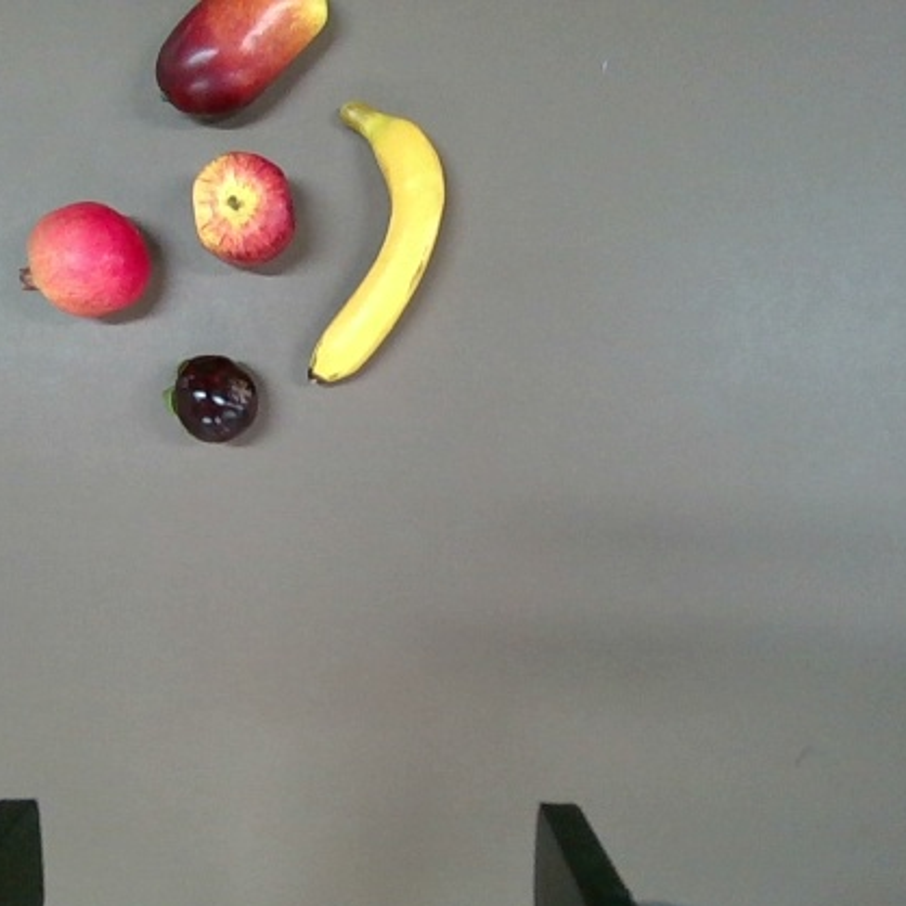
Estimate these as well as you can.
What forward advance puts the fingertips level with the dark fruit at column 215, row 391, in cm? 41.6cm
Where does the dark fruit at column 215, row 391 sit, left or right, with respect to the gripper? Left
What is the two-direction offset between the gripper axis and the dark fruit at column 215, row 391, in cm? 7.5cm to the left, 12.0cm up
